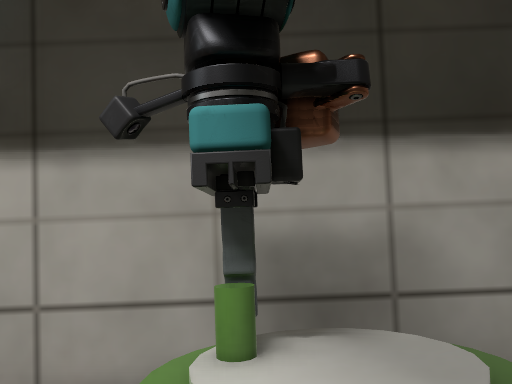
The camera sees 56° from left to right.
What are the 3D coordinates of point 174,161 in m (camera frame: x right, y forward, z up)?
(-0.093, 0.547, 0.035)

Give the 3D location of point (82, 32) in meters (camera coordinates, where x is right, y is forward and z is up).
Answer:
(-0.200, 0.555, 0.184)

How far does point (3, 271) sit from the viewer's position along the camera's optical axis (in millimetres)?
540

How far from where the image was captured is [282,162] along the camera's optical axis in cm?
31.5

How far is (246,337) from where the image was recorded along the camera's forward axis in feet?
0.960

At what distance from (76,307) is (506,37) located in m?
0.578

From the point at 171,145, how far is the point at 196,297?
0.570ft

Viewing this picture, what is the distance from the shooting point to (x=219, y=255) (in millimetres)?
541

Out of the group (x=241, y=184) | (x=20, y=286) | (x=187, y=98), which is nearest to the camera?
(x=241, y=184)

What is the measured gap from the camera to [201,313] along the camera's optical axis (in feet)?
1.762

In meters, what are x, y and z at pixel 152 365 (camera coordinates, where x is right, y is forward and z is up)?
(-0.115, 0.534, -0.192)

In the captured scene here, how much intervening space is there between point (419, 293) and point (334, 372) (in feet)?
1.013

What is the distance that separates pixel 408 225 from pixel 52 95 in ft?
1.415

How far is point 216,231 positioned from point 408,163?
231 millimetres

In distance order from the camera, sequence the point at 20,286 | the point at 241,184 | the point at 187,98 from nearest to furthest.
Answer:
the point at 241,184 → the point at 187,98 → the point at 20,286

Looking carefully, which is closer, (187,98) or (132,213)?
(187,98)

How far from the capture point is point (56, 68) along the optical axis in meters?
0.553

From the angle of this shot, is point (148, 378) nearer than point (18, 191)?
Yes

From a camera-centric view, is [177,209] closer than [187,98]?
No

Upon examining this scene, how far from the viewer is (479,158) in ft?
1.794

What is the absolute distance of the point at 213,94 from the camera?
0.305 metres

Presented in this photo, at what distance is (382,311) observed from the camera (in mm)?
537

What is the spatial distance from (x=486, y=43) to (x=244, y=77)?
0.385 metres
